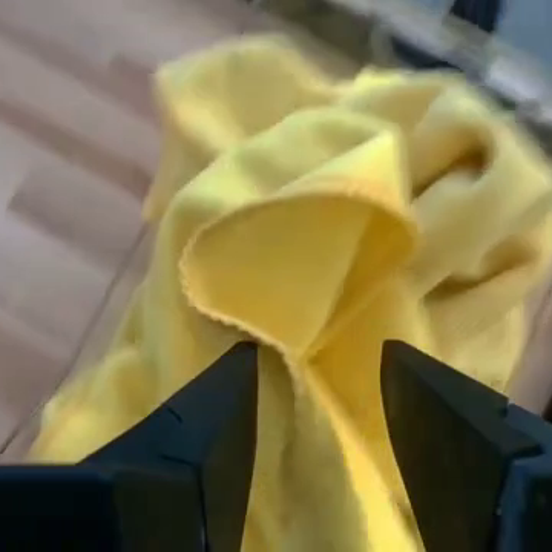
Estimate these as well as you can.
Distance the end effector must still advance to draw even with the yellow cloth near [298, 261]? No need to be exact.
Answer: 4 cm
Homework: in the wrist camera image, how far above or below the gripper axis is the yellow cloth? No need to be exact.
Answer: 1 cm up
